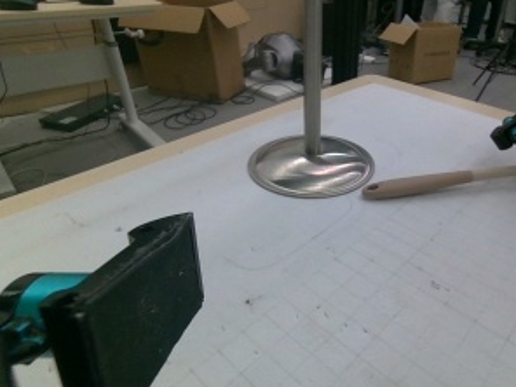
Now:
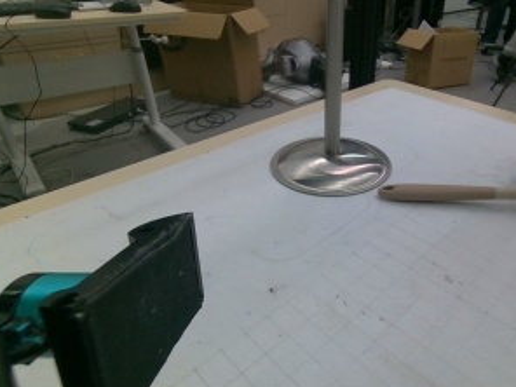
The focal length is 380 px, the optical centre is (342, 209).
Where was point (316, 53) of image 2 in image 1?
[298, 47]
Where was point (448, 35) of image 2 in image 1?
[431, 30]
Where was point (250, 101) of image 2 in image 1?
[231, 98]
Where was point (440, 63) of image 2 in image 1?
[422, 58]
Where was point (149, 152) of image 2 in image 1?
[126, 150]
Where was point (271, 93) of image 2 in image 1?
[252, 88]
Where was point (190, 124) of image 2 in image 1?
[170, 121]
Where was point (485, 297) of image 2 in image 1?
[473, 303]
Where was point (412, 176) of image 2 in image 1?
[396, 175]
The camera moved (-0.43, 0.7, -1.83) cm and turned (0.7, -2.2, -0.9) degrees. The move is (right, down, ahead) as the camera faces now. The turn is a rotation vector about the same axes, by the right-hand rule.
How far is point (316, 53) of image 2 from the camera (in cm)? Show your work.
In image 1: (298, 47)
Lens distortion: small
Without the rotation = (298, 47) rotated by (-0.7, 2.2, 0.9) degrees = (315, 52)
Disparity in x = 315 - 316 = -1 px, too small to triangulate
Estimated depth: about 262.0 cm
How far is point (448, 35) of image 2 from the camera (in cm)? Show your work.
In image 1: (431, 30)
Lens distortion: small
Without the rotation = (431, 30) rotated by (-0.7, 2.2, 0.9) degrees = (449, 35)
Disparity in x = 449 - 448 = 1 px, too small to triangulate
Estimated depth: about 260.1 cm
